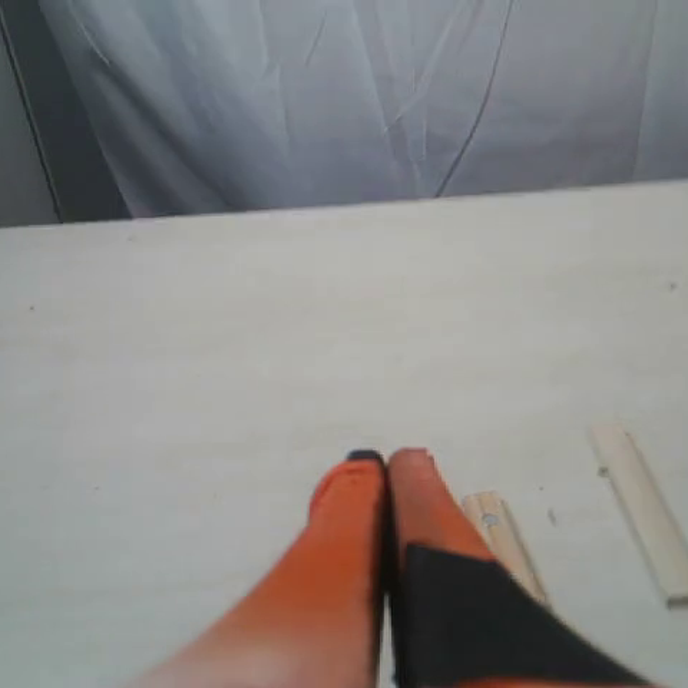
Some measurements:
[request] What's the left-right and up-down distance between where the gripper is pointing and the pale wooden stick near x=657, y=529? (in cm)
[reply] Move 13.1 centimeters to the right and 14.6 centimeters down.
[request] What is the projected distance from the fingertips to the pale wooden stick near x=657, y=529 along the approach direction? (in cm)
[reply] Close to 18.3 centimeters.
